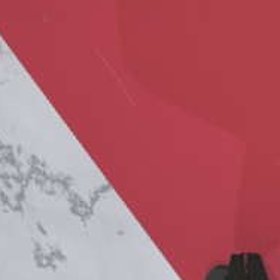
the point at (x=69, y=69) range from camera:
18 centimetres
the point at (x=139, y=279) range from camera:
20 centimetres
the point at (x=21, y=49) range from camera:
19 centimetres
